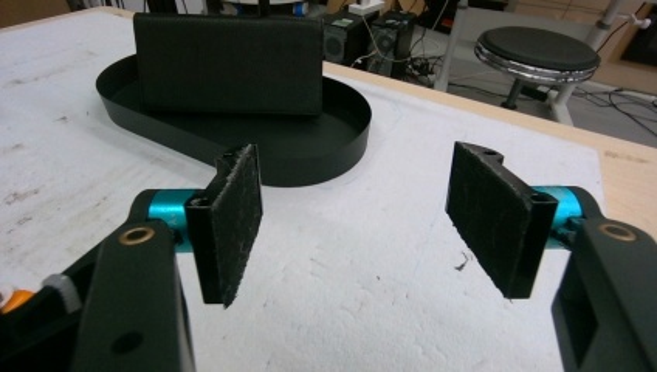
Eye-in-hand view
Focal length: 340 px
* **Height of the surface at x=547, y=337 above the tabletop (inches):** 0.0
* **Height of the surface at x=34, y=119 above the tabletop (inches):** 0.0
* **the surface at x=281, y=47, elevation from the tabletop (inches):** 2.6
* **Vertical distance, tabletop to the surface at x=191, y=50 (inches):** 2.4
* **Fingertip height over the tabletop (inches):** 4.2
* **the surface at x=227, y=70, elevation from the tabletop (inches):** 1.8
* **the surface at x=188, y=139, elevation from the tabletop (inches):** 0.9
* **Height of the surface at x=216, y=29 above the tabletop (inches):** 3.1
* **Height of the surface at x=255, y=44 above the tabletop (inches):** 2.7
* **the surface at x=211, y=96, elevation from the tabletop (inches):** 0.9
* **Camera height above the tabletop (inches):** 7.4
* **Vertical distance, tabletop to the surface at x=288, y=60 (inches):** 2.2
